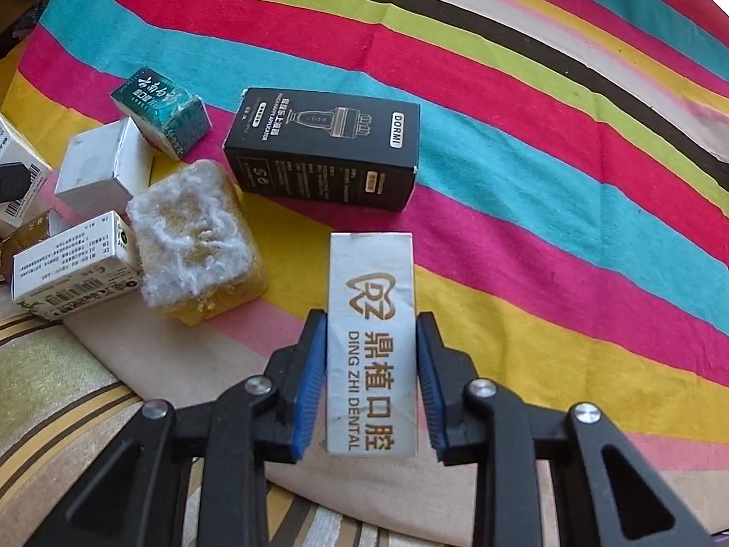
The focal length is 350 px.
Is the black box at <349, 149> too wide to go between the gripper's fingers at their full opening of 70 mm? Answer yes or no.
no

For the black box at <349, 149> to reach the location of the rainbow cloth at <613, 216>, what distances along the camera's left/right, up/down and forward/back are needed? In millimeters, please.
right 165 mm; down 24 mm; forward 50 mm

Toward the black box at <349, 149>: must the small printed box at <168, 115> shift left or right in the frame?
right

is the rainbow cloth at <613, 216> down or up from the small printed box at <168, 115> in the photo? one word answer
down

